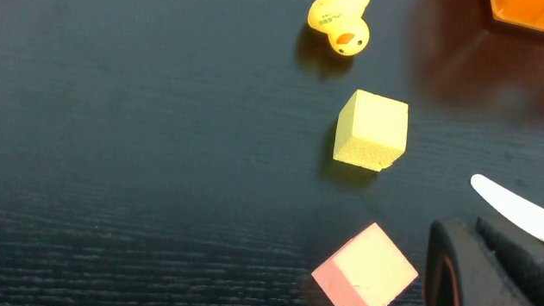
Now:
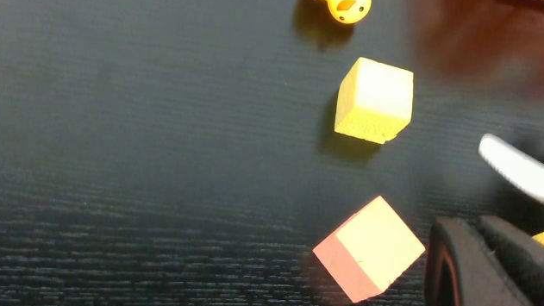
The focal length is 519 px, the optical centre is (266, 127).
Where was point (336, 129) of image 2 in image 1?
[335, 157]
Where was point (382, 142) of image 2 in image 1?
[378, 170]
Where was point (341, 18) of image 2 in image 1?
[341, 51]
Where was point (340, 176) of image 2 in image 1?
[339, 202]
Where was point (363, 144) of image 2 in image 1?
[360, 171]
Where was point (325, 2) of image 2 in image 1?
[326, 35]
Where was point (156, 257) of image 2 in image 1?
[162, 279]
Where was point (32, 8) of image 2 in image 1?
[49, 40]
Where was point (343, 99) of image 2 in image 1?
[342, 128]
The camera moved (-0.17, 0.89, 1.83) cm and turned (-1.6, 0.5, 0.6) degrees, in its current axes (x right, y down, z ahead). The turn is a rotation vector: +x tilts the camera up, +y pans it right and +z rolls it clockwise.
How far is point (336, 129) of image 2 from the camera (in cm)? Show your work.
In image 1: (335, 157)
Lens distortion: small
Corrected for the turn = (335, 157) rotated by (1.6, -0.5, -0.6) degrees = (331, 142)
Disparity in y = 142 - 129 = 13 px
Pixels from centre = 142 - 127 = 15 px
Depth = (focal length × move down - pixels from centre × move ahead) / disparity = (519 × 0.89 - 15 × 1.83) / 13 = (461.91 - 27.45) / 13 = 434.46 / 13 = 33.4 cm
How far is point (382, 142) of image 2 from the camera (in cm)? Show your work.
In image 1: (378, 170)
Lens distortion: small
Corrected for the turn = (378, 170) rotated by (1.6, -0.5, -0.6) degrees = (373, 154)
Disparity in y = 154 - 142 = 12 px
Pixels from centre = 154 - 127 = 27 px
Depth = (focal length × move down - pixels from centre × move ahead) / disparity = (519 × 0.89 - 27 × 1.83) / 12 = (461.91 - 49.41) / 12 = 412.5 / 12 = 34.4 cm
